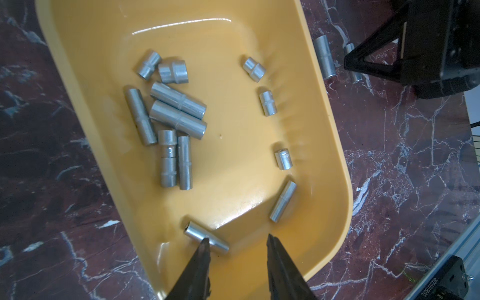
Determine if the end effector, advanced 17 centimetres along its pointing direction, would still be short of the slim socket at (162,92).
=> no
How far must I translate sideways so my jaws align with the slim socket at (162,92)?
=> Around 0.066 metres to the left.
